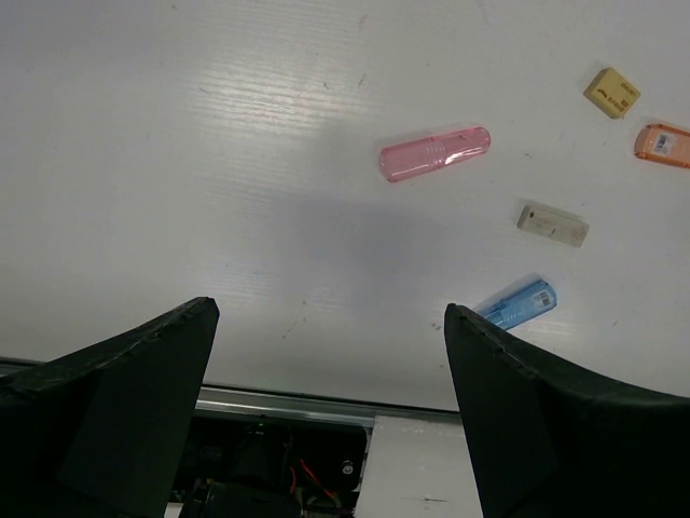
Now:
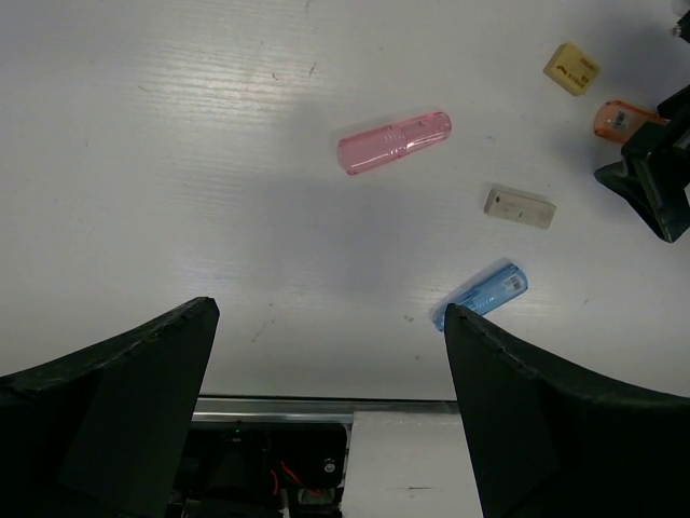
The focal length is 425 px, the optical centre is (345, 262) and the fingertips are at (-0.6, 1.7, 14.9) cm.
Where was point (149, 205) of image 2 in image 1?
[198, 199]
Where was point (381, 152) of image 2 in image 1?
[421, 163]
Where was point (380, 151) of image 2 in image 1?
[421, 162]
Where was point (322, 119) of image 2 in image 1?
[367, 128]
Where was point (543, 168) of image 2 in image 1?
[579, 188]
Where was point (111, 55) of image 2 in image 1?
[179, 58]
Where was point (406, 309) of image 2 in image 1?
[434, 317]
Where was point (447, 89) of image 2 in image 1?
[489, 106]
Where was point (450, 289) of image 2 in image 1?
[478, 301]
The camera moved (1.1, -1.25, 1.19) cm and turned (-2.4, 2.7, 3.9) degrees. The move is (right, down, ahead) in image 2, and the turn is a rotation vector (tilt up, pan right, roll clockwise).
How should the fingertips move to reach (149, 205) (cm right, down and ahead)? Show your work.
In image 1: (198, 199)
Lens distortion: small, but there's too little parallax to triangulate reliably
Depth ≈ 31.2 cm
Right of the camera = (x - centre x) · depth / focal length = (149 - 345) · 31.2 / 425 = -14.4 cm
Down from the camera = (y - centre y) · depth / focal length = (205 - 262) · 31.2 / 425 = -4.2 cm
From the fingertips = (right, down, depth) - fingertips = (-14.4, -4.2, 31.2) - (-0.6, 1.7, 14.9) = (-13.8, -5.9, 16.3) cm
If I closed now, would that point be between the fingertips? no
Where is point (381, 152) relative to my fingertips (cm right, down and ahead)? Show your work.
In image 1: (421, 163)
Lens distortion: small
Without the rotation = (421, 163) rotated by (2.4, -2.7, -3.9) degrees = (394, 141)
Parallax in x = 394 - 381 = 13 px
Pixels from centre = 394 - 345 = 49 px
Depth = (focal length · move right - pixels from centre · move ahead) / parallax = (425 · 1.1 - 49 · 1.19) / 13 = (467.5 - 58.31) / 13 = 409.19 / 13 = 31.5 cm
Right of the camera = (x - centre x) · depth / focal length = (381 - 345) · 31.5 / 425 = 2.7 cm
Down from the camera = (y - centre y) · depth / focal length = (152 - 262) · 31.5 / 425 = -8.2 cm
From the fingertips = (right, down, depth) - fingertips = (2.7, -8.2, 31.5) - (-0.6, 1.7, 14.9) = (3.3, -9.9, 16.6) cm
If I closed now, would that point be between the fingertips? no
